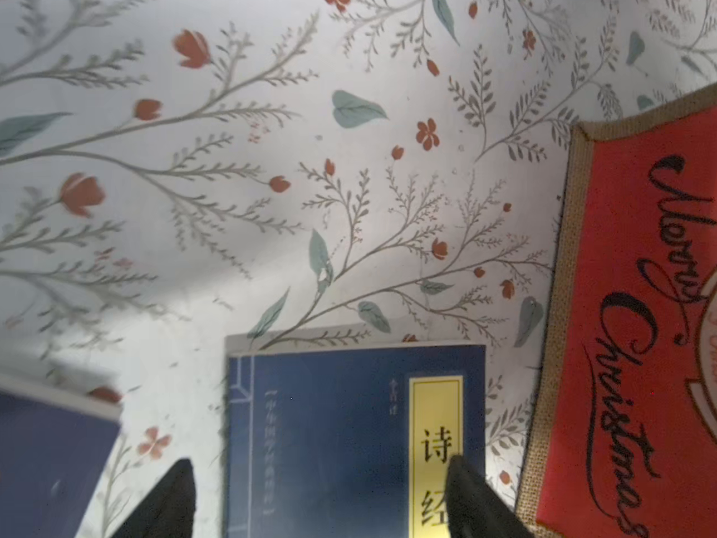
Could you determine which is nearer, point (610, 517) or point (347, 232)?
point (347, 232)

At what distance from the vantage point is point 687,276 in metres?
0.207

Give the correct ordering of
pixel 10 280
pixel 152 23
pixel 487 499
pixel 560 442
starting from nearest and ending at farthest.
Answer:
pixel 487 499
pixel 10 280
pixel 152 23
pixel 560 442

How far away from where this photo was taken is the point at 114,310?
13.8 cm

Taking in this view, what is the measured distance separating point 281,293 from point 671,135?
0.232m

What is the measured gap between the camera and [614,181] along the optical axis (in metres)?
0.248

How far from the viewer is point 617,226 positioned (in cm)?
24.0

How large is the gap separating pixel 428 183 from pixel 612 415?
0.504 feet

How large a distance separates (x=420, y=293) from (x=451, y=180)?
0.211 ft

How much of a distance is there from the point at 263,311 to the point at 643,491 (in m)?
0.205

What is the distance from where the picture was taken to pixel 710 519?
0.182m

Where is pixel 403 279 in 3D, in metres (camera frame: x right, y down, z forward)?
(0.023, 0.005, 0.204)

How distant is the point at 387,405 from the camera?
0.610 feet

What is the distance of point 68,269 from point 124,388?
4.8 centimetres

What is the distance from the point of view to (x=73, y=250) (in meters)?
0.131

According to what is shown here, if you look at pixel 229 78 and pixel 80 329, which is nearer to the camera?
pixel 80 329

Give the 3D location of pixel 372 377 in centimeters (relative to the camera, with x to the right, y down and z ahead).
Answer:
(0.6, 4.9, 18.3)

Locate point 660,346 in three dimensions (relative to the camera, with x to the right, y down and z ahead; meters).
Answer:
(0.153, 0.037, 0.211)

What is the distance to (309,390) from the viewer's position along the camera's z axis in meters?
0.168

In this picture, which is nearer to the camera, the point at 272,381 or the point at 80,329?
the point at 80,329

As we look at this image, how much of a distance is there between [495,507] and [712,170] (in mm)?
218

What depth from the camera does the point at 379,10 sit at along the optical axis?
0.201 meters

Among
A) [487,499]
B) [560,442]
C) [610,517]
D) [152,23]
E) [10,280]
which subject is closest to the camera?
[487,499]
